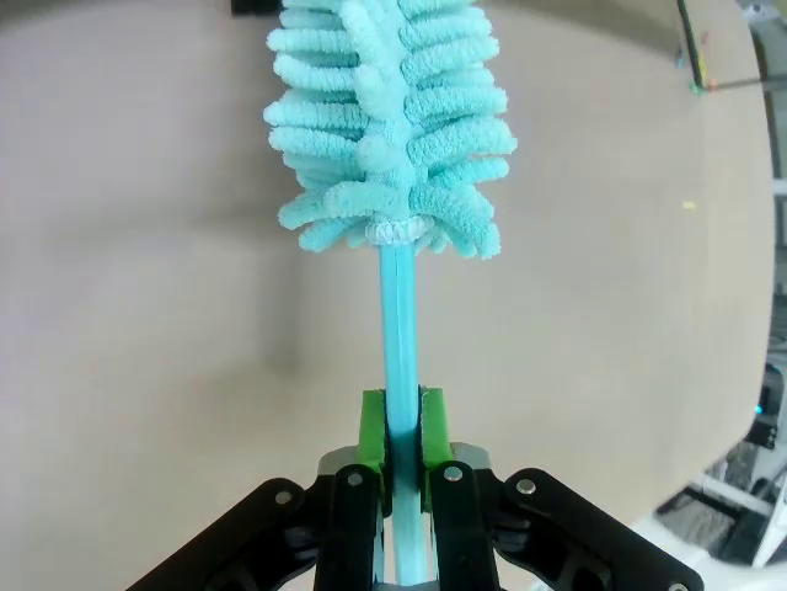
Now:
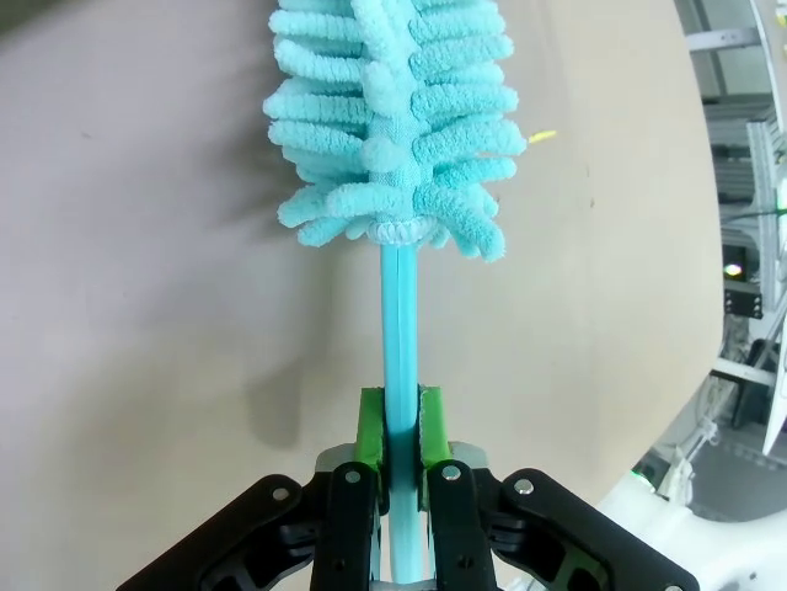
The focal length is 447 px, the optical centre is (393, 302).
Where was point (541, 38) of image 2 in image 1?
[696, 147]
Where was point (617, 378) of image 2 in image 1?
[691, 397]
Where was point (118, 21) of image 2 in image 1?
[519, 36]
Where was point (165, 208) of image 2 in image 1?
[523, 154]
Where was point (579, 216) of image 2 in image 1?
[695, 265]
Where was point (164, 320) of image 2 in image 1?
[502, 217]
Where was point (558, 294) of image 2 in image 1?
[676, 311]
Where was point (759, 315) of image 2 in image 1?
[771, 446]
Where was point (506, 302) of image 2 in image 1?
[652, 300]
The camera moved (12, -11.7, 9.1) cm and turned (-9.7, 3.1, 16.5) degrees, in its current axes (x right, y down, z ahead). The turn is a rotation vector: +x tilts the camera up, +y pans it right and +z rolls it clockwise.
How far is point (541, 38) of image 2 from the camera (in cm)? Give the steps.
In image 1: (696, 147)
Lens distortion: too large to triangulate
Depth by eye ≈ 22.6 cm
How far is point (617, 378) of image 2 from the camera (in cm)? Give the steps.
In image 1: (691, 397)
Lens distortion: too large to triangulate
Depth by eye ≈ 31.9 cm
